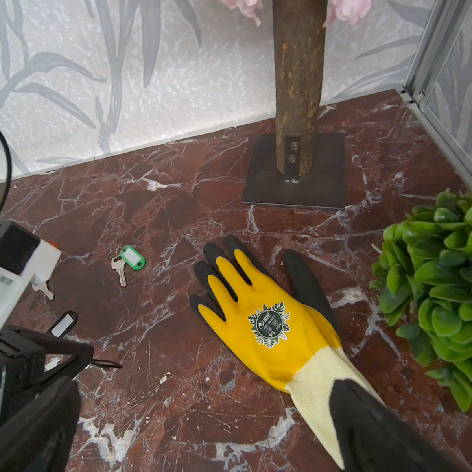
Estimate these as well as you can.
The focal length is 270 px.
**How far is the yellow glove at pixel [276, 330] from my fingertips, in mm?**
Measured at the fingertips, my distance to the yellow glove is 207 mm.

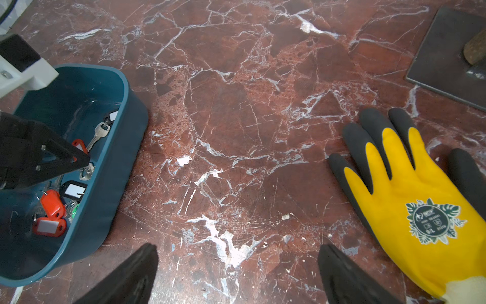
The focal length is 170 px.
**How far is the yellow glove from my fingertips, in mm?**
Measured at the fingertips, my distance to the yellow glove is 202 mm.

